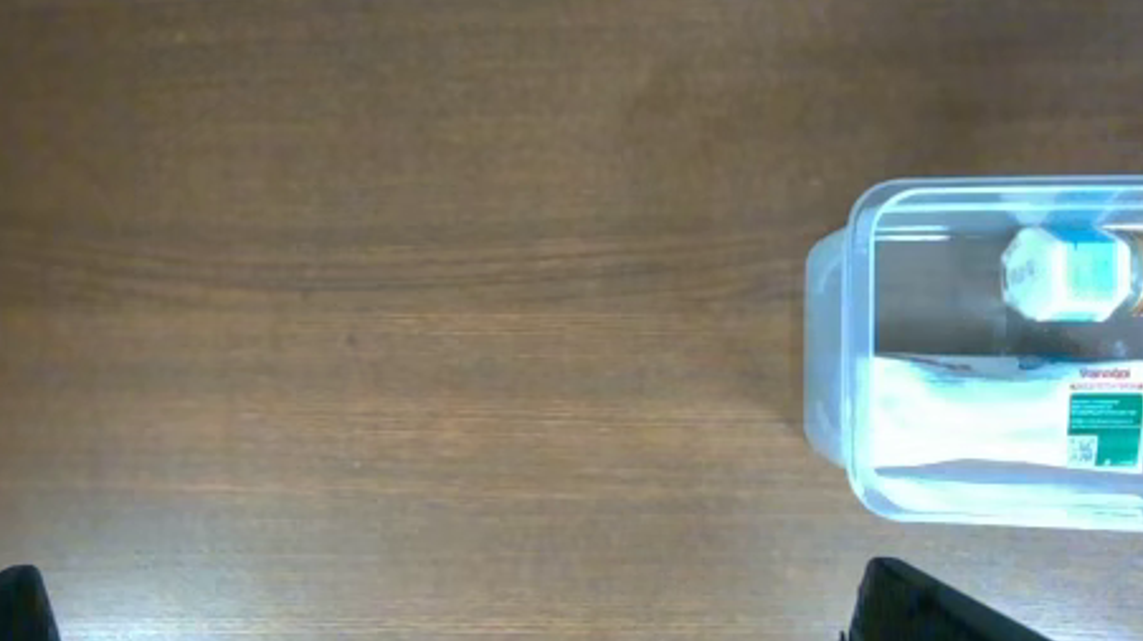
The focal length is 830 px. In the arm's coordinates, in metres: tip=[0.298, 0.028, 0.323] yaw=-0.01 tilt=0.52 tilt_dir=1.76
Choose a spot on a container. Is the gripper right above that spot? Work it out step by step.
Container: at (906, 282)
Going straight down, the gripper lands at: (530, 418)
Error right in the image ≈ 0.188 m
Error up in the image ≈ 0.072 m
Image right, in the arm's axes = (cos(yaw), sin(yaw)) = (cos(-0.01), sin(-0.01)) = (1.000, -0.010)
Image up, in the arm's axes = (-sin(yaw), cos(yaw)) = (0.010, 1.000)
Move = error right × image right + error up × image up = 0.188 × (1.000, -0.010) + 0.072 × (0.010, 1.000) = (0.189, 0.070) m
Target = tip + move = (0.298, 0.028) + (0.189, 0.070) = (0.487, 0.098) m
Distance to move = √(0.189² + 0.070²) = 0.202 m
Lined up (within 0.02 m)? 0.202 ≥ 0.02, so no
